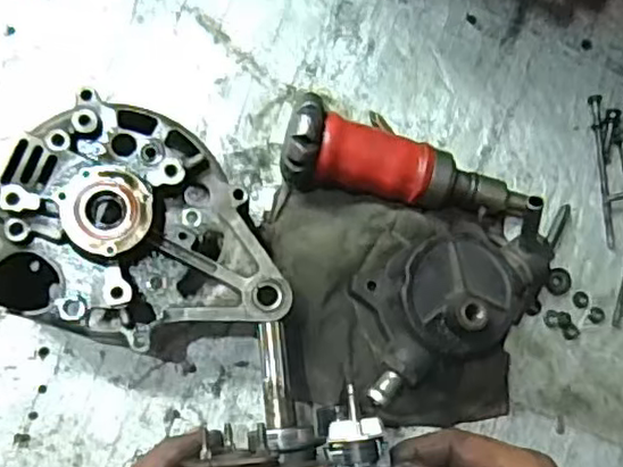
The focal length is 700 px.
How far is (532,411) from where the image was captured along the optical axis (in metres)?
0.433

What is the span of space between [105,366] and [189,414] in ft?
0.187

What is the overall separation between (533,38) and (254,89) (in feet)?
0.628

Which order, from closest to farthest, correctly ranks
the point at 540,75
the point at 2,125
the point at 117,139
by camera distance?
the point at 117,139
the point at 2,125
the point at 540,75

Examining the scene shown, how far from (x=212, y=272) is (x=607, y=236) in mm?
268

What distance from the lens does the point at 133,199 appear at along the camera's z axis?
35.7 cm

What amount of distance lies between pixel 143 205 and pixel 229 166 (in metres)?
0.095

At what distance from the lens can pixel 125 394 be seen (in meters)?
0.409

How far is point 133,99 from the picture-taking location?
442mm

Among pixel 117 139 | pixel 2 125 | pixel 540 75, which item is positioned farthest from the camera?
pixel 540 75

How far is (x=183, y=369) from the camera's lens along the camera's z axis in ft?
1.360

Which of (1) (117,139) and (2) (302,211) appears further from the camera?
(2) (302,211)

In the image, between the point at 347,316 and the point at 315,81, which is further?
the point at 315,81

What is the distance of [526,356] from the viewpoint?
439 millimetres

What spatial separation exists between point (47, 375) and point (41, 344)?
0.060 ft

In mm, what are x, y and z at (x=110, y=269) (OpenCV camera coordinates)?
(-99, 19, 349)

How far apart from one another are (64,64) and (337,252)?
0.661 feet

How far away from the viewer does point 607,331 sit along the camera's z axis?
45.0 cm

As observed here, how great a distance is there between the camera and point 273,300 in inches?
14.29

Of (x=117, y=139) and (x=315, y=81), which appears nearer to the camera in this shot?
(x=117, y=139)

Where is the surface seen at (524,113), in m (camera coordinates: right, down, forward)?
(0.142, -0.078, 0.470)

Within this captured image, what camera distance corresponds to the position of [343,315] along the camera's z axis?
16.27 inches

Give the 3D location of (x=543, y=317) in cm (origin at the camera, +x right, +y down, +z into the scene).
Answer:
(15.1, 5.6, 44.4)
